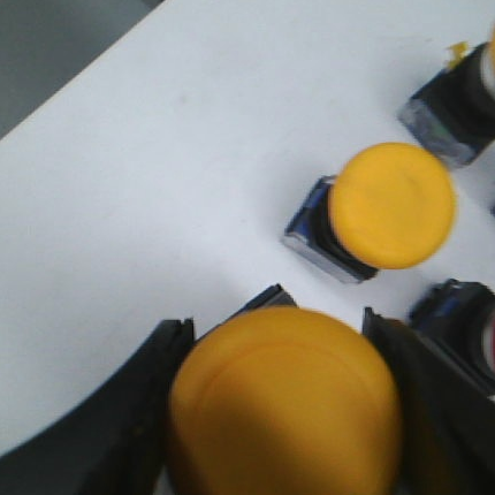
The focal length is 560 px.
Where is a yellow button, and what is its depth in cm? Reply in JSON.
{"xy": [283, 436], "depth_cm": 8.9}
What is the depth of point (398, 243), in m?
0.161
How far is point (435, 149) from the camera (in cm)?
23.9
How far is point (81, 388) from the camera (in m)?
0.212
